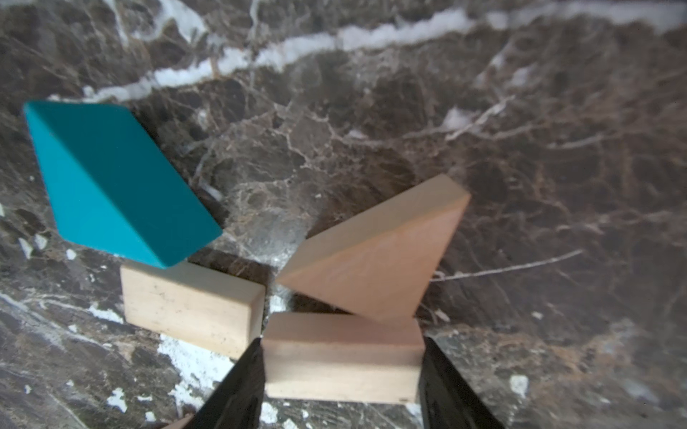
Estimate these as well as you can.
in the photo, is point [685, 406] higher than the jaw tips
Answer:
no
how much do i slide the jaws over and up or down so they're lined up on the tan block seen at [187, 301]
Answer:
65mm left, 13mm up
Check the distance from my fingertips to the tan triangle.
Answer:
about 49mm
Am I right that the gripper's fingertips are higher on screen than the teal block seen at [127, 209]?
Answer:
no
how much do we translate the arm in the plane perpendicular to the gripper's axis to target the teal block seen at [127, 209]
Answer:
67mm left, 56mm up
